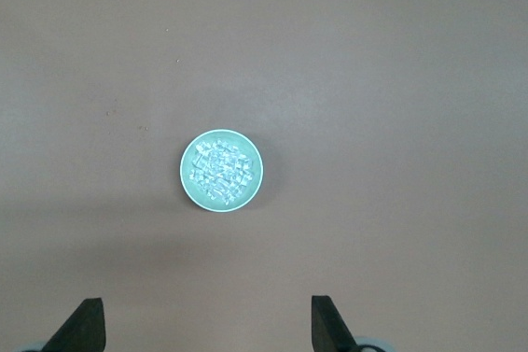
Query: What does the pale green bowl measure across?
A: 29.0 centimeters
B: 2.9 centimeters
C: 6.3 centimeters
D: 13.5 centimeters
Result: D
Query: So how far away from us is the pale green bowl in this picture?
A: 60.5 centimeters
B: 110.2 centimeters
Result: A
